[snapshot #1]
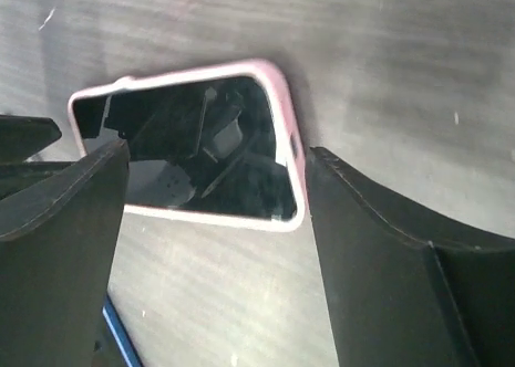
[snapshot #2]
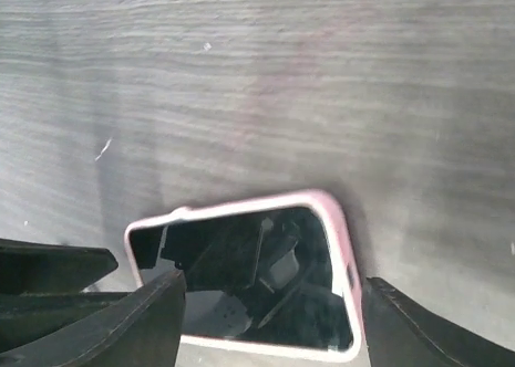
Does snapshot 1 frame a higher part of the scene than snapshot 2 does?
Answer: no
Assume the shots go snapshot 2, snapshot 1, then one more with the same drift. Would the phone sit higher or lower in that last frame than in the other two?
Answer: higher
